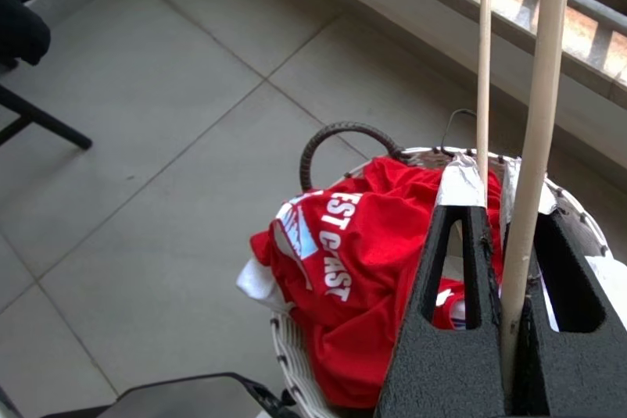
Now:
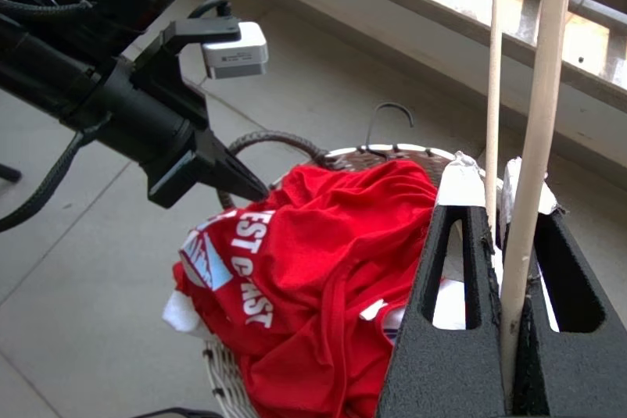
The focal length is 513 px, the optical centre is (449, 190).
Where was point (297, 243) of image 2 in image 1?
[379, 226]
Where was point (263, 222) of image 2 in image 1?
[352, 202]
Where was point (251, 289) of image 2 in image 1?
[333, 263]
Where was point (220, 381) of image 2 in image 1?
[284, 349]
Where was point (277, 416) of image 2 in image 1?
[340, 386]
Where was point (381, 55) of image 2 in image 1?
[443, 68]
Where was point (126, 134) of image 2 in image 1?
moved
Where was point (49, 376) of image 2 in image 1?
[97, 335]
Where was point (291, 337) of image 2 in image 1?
[365, 312]
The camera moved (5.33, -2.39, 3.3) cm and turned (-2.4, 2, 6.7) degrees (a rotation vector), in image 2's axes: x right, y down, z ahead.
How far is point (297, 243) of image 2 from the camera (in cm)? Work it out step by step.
Match in image 1: (379, 226)
Lens distortion: small
With the camera's turn undone = (379, 226) rotated by (2.4, -2, -6.7) degrees = (364, 214)
Disparity in x = 364 - 297 = 67 px
Pixels from centre = 364 - 449 = -85 px
Depth = (focal length · move right - pixels from centre · move ahead) / disparity = (513 · 5.33 - (-85) · 3.3) / 67 = (2734.29 - (-280.5)) / 67 = 3014.79 / 67 = 45.0 cm
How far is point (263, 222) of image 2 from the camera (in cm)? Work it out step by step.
Match in image 1: (352, 202)
Lens distortion: small
With the camera's turn undone = (352, 202) rotated by (2.4, -2, -6.7) degrees = (334, 193)
Disparity in x = 334 - 263 = 71 px
Pixels from centre = 334 - 449 = -115 px
Depth = (focal length · move right - pixels from centre · move ahead) / disparity = (513 · 5.33 - (-115) · 3.3) / 71 = (2734.29 - (-379.5)) / 71 = 3113.79 / 71 = 43.9 cm
